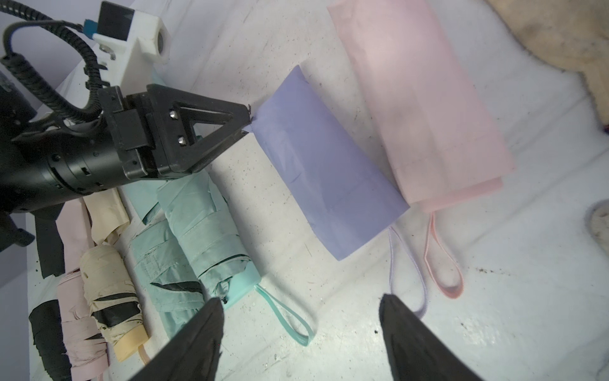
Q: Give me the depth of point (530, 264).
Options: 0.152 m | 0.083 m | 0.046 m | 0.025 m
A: 0.152 m
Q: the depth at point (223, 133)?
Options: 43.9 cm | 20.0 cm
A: 20.0 cm
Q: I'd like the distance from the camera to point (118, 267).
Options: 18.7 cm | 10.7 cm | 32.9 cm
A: 32.9 cm
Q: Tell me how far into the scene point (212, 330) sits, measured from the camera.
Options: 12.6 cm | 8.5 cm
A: 8.5 cm
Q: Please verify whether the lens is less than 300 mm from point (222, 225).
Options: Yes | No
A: Yes
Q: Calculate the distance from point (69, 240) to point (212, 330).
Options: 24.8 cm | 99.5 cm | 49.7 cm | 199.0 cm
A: 49.7 cm
